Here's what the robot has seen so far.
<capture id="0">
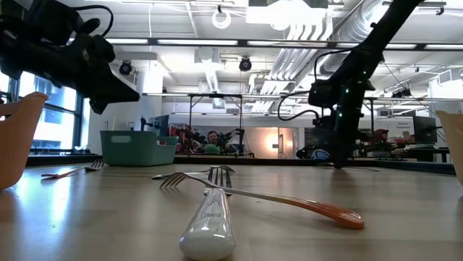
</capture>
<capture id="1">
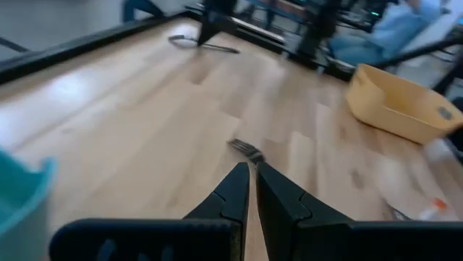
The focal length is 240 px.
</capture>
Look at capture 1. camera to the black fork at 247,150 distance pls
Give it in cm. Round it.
about 31 cm
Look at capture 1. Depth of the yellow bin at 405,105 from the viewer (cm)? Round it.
about 57 cm
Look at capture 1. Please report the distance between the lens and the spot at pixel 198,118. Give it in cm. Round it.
about 34 cm
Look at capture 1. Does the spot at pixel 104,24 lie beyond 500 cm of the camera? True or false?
false
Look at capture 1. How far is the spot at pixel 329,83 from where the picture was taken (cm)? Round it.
about 61 cm
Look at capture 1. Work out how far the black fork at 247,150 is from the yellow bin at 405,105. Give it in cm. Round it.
about 48 cm
